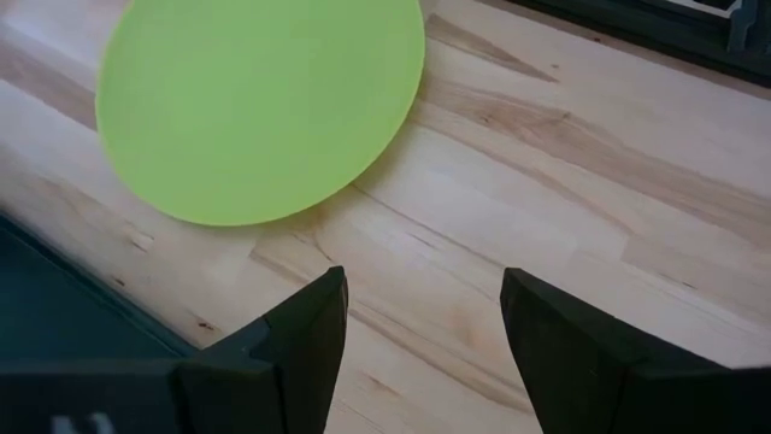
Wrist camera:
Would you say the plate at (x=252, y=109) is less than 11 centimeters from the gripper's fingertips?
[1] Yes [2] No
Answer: [2]
